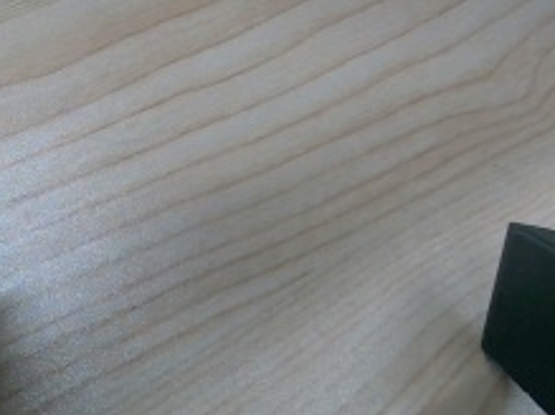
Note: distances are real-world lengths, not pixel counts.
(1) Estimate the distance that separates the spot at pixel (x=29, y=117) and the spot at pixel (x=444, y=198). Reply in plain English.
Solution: approx 11.3 cm
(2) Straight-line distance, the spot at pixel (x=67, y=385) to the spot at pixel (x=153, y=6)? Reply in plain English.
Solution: Estimated: 11.9 cm.
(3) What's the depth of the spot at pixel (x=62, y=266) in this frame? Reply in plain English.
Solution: I'd estimate 12.4 cm.
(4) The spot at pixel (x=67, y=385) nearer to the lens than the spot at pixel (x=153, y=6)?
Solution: Yes
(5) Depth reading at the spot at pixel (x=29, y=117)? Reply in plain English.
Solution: The spot at pixel (x=29, y=117) sits about 14.3 cm away.
